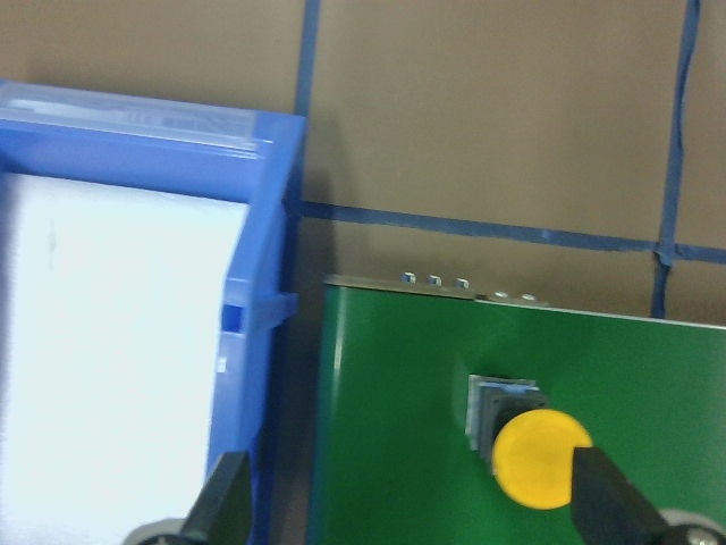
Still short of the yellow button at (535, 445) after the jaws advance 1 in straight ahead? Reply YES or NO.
YES
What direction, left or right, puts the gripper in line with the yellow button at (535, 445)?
Right
